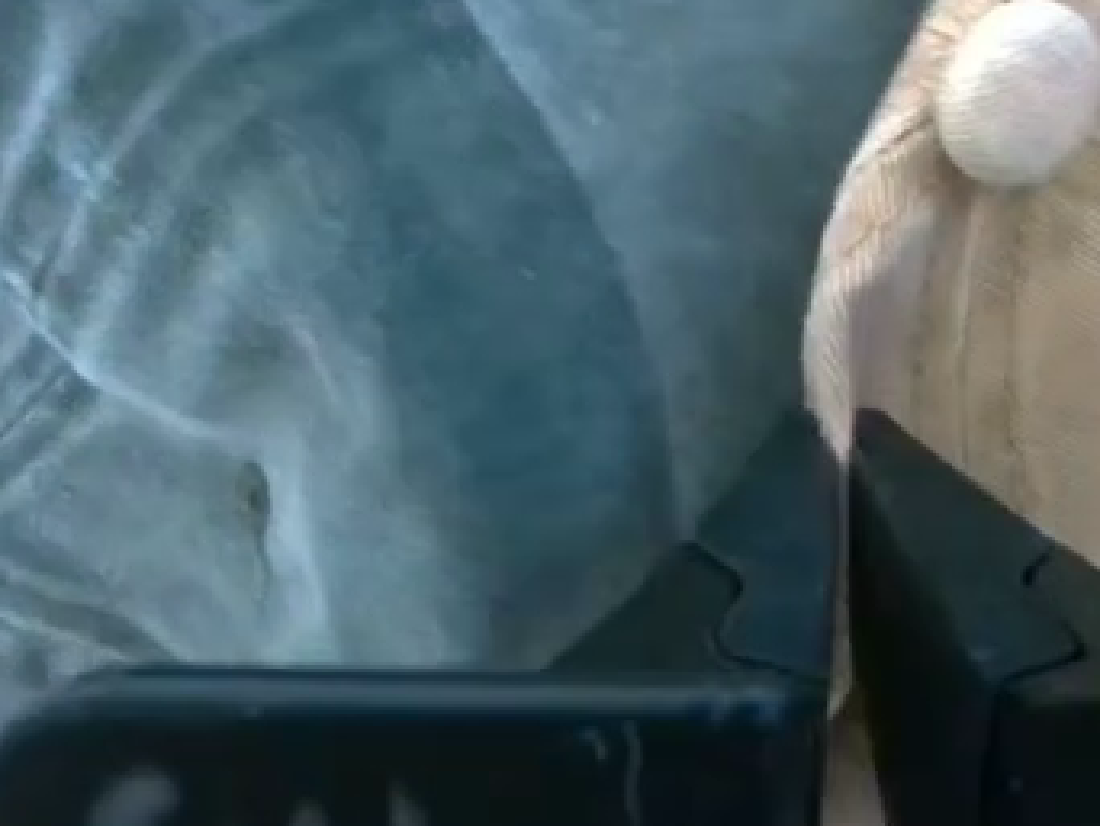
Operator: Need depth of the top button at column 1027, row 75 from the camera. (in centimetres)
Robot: 9.0 centimetres
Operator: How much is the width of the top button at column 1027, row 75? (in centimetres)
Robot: 1.7 centimetres
